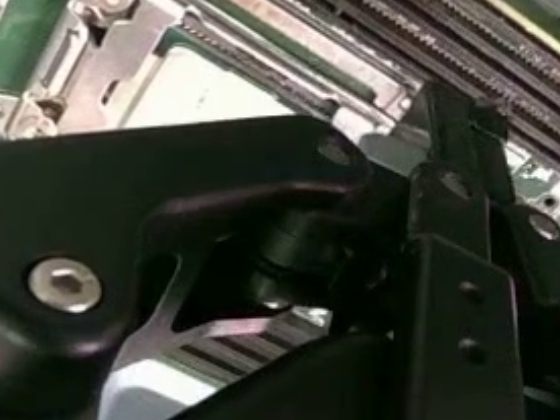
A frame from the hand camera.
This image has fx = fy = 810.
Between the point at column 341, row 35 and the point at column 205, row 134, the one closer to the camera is the point at column 205, row 134.
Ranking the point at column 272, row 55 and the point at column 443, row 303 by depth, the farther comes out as the point at column 272, row 55.
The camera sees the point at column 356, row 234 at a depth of 4.3 inches.
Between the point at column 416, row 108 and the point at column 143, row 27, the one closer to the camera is the point at column 416, row 108.
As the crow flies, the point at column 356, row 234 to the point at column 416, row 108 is 1.8 inches.
